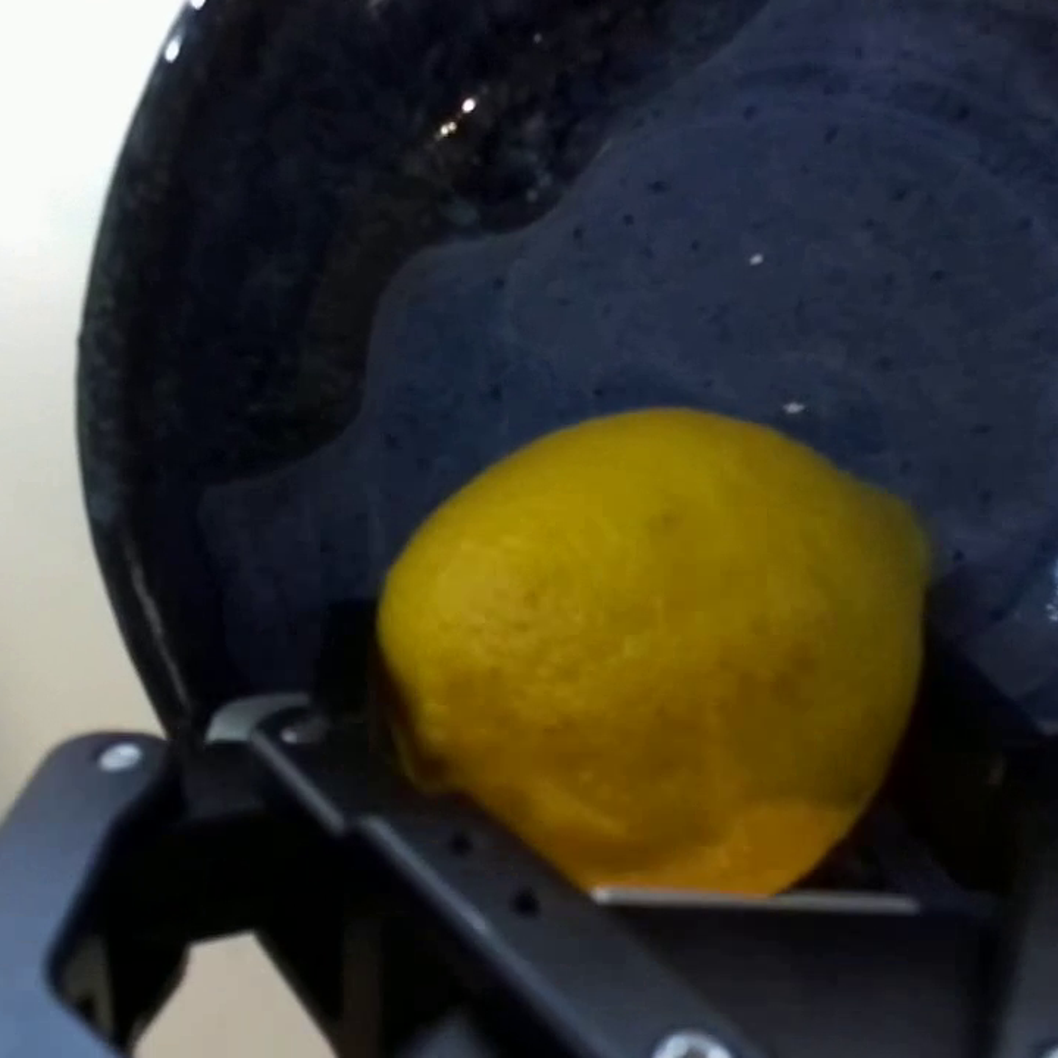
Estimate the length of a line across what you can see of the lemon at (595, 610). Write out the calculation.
True span ~ 6.8 cm
Edges: (431, 514), (884, 779)
Span in the image = sqrt((884 - 431)**2 + (779 - 514)**2) = 525 px
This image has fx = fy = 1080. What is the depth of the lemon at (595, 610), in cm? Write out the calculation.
Depth = focal length * true span / span in the image = 1080 * 6.8 / 525 = 14.0 cm
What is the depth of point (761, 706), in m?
0.13
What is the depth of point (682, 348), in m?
0.17
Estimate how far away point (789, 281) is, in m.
0.17
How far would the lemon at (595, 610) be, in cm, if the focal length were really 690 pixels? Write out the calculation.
Depth = focal length * true span / span in the image = 690 * 6.8 / 525 = 8.9 cm
